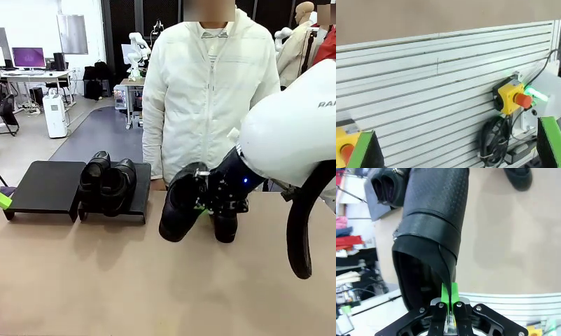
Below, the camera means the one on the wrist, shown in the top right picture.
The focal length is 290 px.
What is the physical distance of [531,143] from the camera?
104.6 centimetres

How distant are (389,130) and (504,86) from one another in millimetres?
354

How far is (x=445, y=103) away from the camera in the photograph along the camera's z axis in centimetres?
74.0

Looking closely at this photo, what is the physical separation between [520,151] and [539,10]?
55.9 cm

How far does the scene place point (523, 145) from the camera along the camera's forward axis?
1.017 metres

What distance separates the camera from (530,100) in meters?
0.791

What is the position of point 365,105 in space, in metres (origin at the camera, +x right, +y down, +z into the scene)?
(-0.174, 0.048, 0.596)

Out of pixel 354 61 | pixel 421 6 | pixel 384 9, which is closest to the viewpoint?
pixel 384 9

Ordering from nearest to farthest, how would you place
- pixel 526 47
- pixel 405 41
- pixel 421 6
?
pixel 421 6, pixel 405 41, pixel 526 47

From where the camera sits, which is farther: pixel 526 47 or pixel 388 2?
pixel 526 47

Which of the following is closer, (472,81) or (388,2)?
(388,2)

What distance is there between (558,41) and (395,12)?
74.5 centimetres

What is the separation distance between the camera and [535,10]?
24.29 inches

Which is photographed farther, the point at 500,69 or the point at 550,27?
the point at 550,27

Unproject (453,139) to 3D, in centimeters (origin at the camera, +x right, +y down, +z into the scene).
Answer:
(1.4, 15.5, 80.3)

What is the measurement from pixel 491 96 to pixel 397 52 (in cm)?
35.1

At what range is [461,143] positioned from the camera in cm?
82.8

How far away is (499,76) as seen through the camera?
2.727ft

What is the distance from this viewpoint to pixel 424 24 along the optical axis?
451 mm

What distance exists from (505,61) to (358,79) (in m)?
0.440

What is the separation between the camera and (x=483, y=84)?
799 millimetres

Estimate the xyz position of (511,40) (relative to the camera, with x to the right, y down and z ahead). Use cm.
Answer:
(18.3, -12.5, 81.6)

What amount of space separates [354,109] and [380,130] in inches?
3.53
